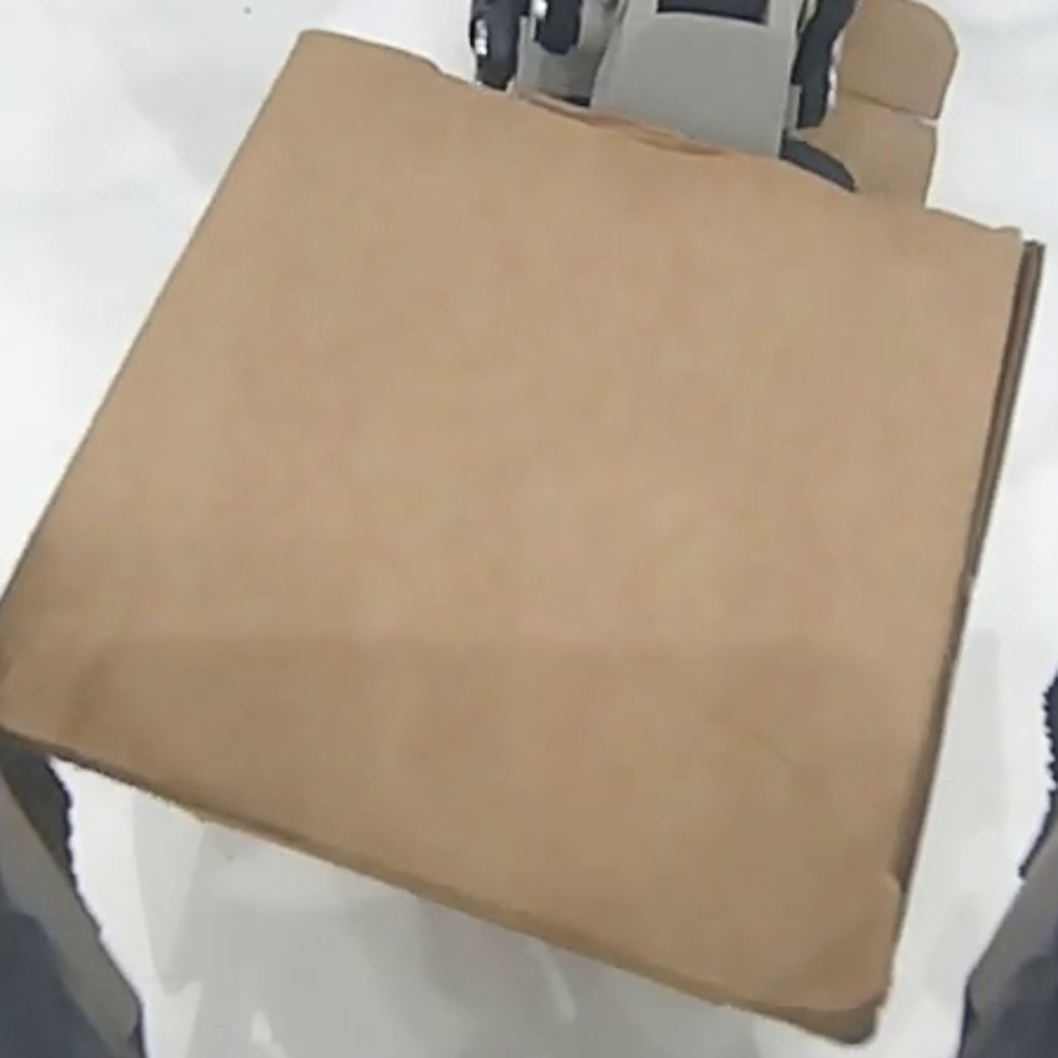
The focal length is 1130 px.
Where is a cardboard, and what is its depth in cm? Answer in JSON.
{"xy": [509, 532], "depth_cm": 9.7}
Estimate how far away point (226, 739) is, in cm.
9.0
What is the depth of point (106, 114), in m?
0.217
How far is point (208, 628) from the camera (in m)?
0.094
